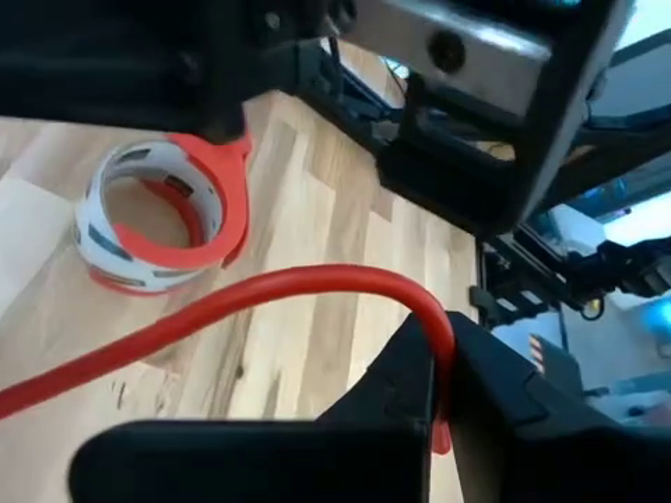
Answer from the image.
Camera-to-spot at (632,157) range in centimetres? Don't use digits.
forty-five centimetres
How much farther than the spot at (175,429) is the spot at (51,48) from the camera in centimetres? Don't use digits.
four centimetres
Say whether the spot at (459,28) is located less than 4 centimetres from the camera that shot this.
no
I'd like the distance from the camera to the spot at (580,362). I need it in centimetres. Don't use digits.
two hundred forty-three centimetres
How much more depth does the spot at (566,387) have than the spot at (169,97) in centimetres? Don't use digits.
two hundred nine centimetres
